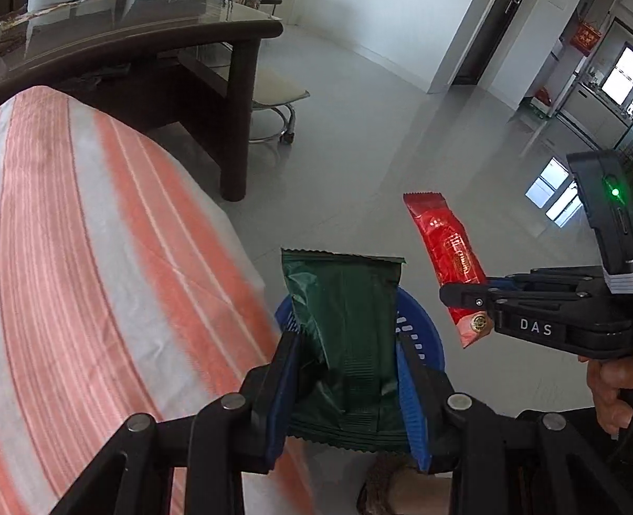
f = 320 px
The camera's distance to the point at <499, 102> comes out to 8.1 feet.
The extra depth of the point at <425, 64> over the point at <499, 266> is 2.5 feet.
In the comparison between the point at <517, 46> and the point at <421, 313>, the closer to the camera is the point at <421, 313>.
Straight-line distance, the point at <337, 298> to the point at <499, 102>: 10.8 feet.
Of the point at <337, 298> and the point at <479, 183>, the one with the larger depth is the point at <479, 183>.
